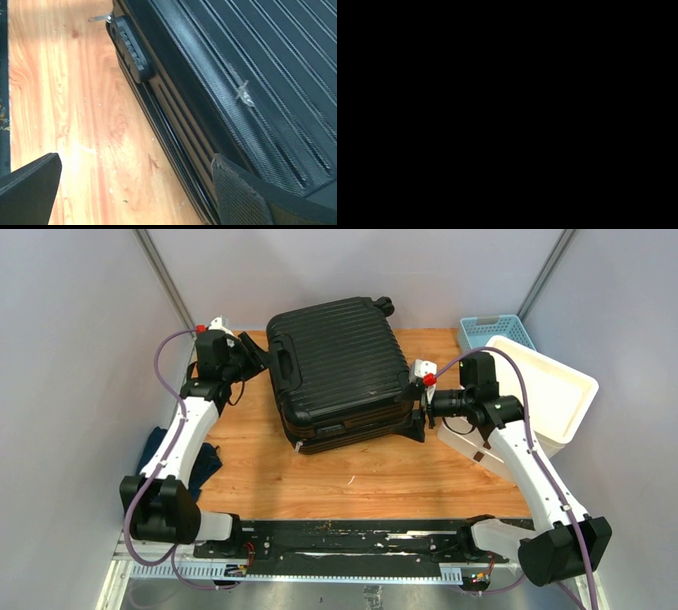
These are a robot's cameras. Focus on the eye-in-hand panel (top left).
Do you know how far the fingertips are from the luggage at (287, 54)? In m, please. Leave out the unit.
0.15
